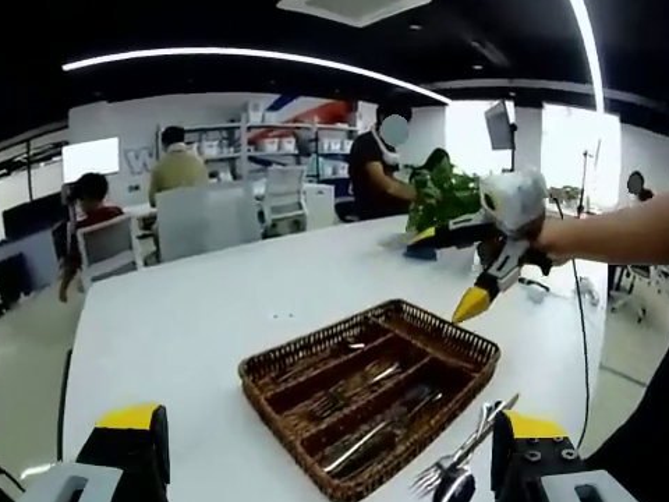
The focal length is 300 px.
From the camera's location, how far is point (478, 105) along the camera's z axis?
15.445ft

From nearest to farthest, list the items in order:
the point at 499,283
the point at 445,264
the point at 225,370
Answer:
the point at 499,283
the point at 225,370
the point at 445,264

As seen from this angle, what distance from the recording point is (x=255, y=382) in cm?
41.0

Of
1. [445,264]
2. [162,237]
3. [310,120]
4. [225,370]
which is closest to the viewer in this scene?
[225,370]

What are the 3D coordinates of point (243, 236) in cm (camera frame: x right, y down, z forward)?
(-40.9, -6.8, 127.6)

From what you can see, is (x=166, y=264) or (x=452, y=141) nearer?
(x=166, y=264)

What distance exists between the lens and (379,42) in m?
3.23

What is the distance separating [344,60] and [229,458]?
4823 mm

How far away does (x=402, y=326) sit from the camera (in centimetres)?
57.0

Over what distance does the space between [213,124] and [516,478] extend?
521.8cm

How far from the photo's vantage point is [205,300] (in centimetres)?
68.6

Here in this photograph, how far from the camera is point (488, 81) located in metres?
3.96

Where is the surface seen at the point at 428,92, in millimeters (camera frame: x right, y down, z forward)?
(1807, -3084, 4895)

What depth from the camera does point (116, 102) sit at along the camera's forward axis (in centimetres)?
329.3

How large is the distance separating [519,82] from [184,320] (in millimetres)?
5385

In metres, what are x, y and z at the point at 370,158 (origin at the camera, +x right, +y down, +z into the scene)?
(0.206, -0.541, 1.647)

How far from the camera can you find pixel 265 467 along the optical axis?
0.27 m

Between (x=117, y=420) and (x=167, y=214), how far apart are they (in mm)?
1224

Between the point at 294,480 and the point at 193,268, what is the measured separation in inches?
31.48

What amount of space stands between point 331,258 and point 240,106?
462.2cm

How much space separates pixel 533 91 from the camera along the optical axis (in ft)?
12.50

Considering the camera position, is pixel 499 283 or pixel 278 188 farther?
pixel 278 188

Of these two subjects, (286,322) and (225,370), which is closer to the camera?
(225,370)
